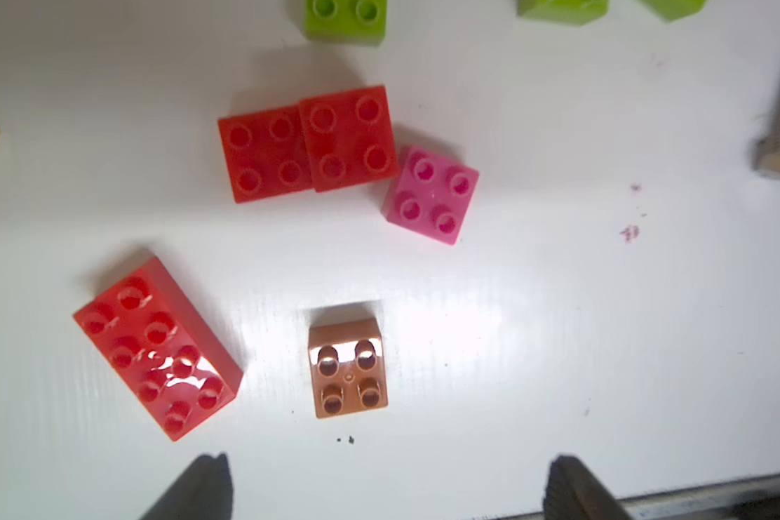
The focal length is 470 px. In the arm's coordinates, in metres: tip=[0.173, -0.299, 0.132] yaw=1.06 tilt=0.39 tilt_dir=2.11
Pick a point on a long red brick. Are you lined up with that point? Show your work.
Long red brick: pixel (156, 349)
Going straight down, the gripper lands at: (337, 300)
Offset right in the image ≈ -0.071 m
Offset up in the image ≈ -0.010 m
Image right, in the arm's axes = (cos(yaw), sin(yaw)) = (cos(1.06), sin(1.06)) = (0.489, 0.872)
Image up, in the arm's axes = (-sin(yaw), cos(yaw)) = (-0.872, 0.489)
Move = offset right × image right + offset up × image up = -0.071 × (0.489, 0.872) + (-0.010) × (-0.872, 0.489) = (-0.026, -0.067) m
Target = tip + move = (0.173, -0.299) + (-0.026, -0.067) = (0.147, -0.366) m
Distance to move = √((-0.026)² + (-0.067)²) = 0.072 m
Lined up (within 0.02 m)? 0.072 ≥ 0.02, so no
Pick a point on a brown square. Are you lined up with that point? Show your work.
Brown square: pixel (346, 370)
Going straight down, the gripper lands at: (337, 300)
Offset right in the image ≈ 0.003 m
Offset up in the image ≈ -0.025 m
Image right, in the arm's axes = (cos(yaw), sin(yaw)) = (cos(1.06), sin(1.06)) = (0.489, 0.872)
Image up, in the arm's axes = (-sin(yaw), cos(yaw)) = (-0.872, 0.489)
Move = offset right × image right + offset up × image up = 0.003 × (0.489, 0.872) + (-0.025) × (-0.872, 0.489) = (0.023, -0.010) m
Target = tip + move = (0.173, -0.299) + (0.023, -0.010) = (0.196, -0.309) m
Distance to move = √(0.023² + (-0.010)²) = 0.025 m
Lined up (within 0.02 m)? 0.025 ≥ 0.02, so no
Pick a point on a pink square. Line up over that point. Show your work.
Pink square: pixel (430, 193)
Going straight down, the gripper lands at: (337, 300)
Offset right in the image ≈ 0.036 m
Offset up in the image ≈ 0.046 m
Image right, in the arm's axes = (cos(yaw), sin(yaw)) = (cos(1.06), sin(1.06)) = (0.489, 0.872)
Image up, in the arm's axes = (-sin(yaw), cos(yaw)) = (-0.872, 0.489)
Move = offset right × image right + offset up × image up = 0.036 × (0.489, 0.872) + 0.046 × (-0.872, 0.489) = (-0.023, 0.054) m
Target = tip + move = (0.173, -0.299) + (-0.023, 0.054) = (0.150, -0.245) m
Distance to move = √((-0.023)² + 0.054²) = 0.059 m
Already lined up (within 0.02 m)? 0.059 ≥ 0.02, so no
